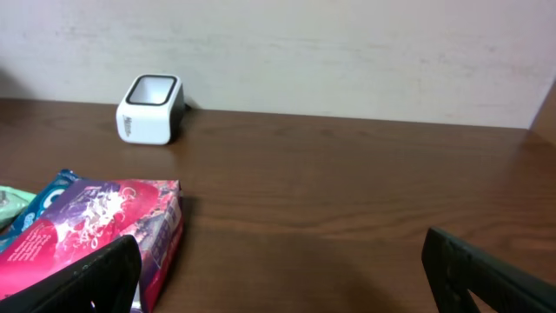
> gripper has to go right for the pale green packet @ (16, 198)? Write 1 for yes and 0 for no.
0
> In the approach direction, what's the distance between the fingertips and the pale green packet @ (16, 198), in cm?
approx. 19.3 centimetres
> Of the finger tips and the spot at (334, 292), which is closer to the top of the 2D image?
the finger tips
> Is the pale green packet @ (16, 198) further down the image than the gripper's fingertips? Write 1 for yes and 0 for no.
0
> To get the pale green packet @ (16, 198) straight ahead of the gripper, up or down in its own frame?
down
